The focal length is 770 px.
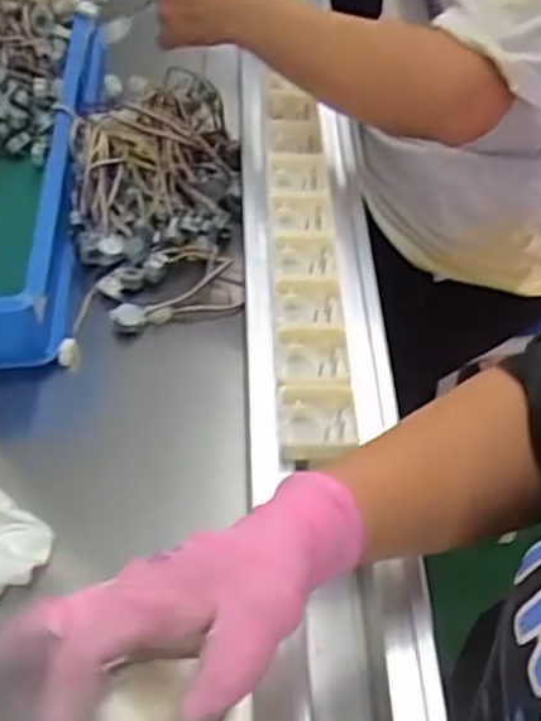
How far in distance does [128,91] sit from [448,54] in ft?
1.62

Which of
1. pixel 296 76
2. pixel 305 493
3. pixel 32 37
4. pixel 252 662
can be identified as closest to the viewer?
pixel 252 662

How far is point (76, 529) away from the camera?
2.671 feet

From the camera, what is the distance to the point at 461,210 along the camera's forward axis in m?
0.84

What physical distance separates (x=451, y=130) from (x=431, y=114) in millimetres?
22

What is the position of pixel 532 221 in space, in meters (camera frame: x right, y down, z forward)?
(0.288, -0.151, 0.840)

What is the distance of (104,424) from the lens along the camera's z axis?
2.640 feet

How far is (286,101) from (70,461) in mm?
420

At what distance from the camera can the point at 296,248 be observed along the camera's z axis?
2.067 ft

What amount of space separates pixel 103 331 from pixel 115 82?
411mm

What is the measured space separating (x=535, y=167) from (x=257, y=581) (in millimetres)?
643

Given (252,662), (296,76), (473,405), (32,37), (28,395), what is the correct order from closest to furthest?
(252,662) < (473,405) < (296,76) < (28,395) < (32,37)

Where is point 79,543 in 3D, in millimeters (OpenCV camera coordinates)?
(-202, 196, 815)

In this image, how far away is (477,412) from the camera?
0.40 m

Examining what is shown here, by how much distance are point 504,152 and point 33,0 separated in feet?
1.91

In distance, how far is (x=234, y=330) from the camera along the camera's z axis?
801 mm

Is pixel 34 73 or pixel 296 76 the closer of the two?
pixel 296 76

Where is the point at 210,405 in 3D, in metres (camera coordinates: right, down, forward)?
(-0.064, 0.050, 0.832)

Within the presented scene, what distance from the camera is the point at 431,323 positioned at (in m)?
0.93

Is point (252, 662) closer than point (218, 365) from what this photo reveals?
Yes

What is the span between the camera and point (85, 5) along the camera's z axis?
0.98 m

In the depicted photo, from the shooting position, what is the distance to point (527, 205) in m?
0.83

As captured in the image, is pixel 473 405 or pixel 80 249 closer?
pixel 473 405
